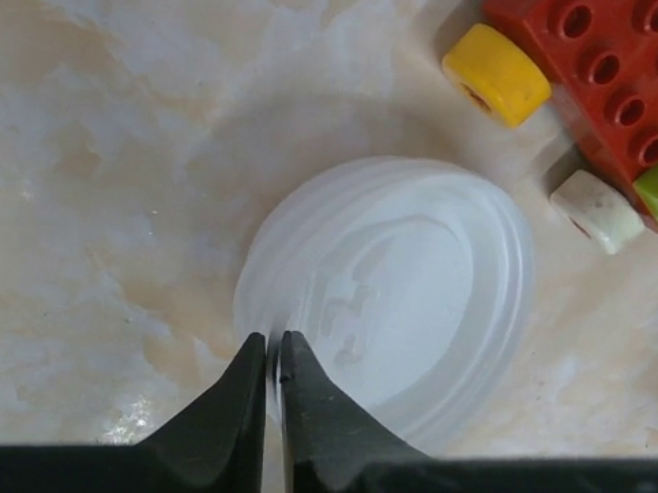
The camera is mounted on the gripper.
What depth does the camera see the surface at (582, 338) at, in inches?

9.8 inches

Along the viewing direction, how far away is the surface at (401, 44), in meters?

0.162 meters

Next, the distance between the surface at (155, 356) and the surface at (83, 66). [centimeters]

9.4 centimeters

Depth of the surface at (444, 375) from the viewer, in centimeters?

19.3 centimeters

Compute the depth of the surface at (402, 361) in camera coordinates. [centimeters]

18.9 centimeters

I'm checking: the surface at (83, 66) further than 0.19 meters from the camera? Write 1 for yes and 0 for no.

0

